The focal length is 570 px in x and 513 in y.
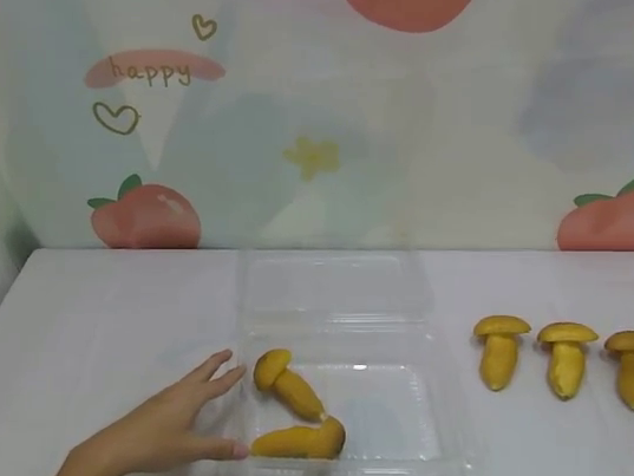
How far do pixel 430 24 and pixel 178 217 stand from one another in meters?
0.414

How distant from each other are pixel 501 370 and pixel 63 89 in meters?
0.597

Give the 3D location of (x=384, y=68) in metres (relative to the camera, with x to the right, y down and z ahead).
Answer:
(0.069, -0.196, 0.600)

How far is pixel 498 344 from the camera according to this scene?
0.659 metres

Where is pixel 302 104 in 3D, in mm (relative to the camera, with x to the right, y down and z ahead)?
(-17, -165, 632)

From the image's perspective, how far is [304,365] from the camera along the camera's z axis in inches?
25.41

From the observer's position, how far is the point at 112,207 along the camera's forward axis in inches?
29.36

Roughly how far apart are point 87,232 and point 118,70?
28.6 centimetres

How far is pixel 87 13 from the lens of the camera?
555 millimetres

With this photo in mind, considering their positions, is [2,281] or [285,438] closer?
[285,438]

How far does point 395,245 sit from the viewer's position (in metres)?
0.793

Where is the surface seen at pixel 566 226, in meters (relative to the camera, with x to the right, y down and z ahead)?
(0.306, -0.018, 0.769)

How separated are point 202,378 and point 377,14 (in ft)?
1.379

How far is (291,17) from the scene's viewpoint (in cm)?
55.2

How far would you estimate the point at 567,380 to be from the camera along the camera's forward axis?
0.635m

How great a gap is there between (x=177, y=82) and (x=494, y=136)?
1.189 feet

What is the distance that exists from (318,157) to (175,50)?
0.701 feet

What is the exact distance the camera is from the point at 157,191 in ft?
2.421

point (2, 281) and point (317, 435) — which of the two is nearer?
point (317, 435)

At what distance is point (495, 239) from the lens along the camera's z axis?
785 millimetres
